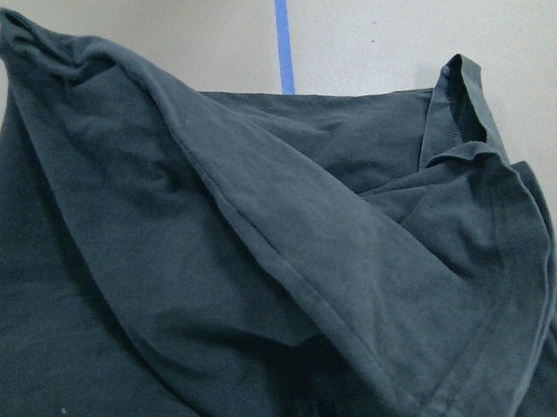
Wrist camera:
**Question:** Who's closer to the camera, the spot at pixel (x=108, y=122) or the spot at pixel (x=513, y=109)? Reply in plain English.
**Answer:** Pretty sure it's the spot at pixel (x=108, y=122).

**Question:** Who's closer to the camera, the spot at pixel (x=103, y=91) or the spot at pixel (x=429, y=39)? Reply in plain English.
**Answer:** Pretty sure it's the spot at pixel (x=103, y=91).

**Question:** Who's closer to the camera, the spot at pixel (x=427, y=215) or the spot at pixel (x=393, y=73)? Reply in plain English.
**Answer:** Pretty sure it's the spot at pixel (x=427, y=215).

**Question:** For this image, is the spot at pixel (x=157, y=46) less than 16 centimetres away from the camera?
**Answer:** No

